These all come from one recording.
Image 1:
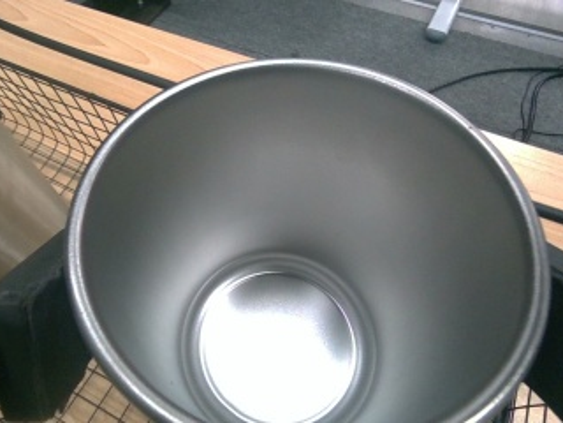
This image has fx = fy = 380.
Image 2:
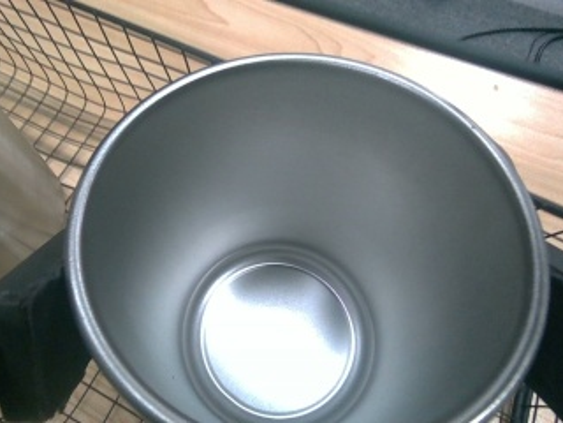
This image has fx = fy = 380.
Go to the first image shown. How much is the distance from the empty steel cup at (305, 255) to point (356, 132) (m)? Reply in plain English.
Straight line: 0.044 meters.
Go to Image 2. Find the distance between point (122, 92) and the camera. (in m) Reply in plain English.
Roughly 0.222 meters from the viewpoint.
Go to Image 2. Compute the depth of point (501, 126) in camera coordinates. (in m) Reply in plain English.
0.234 meters from the camera.
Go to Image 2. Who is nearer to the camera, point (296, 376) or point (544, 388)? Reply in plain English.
The closer one is point (544, 388).
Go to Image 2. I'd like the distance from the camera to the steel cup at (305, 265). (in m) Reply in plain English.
I'd estimate 0.123 meters.
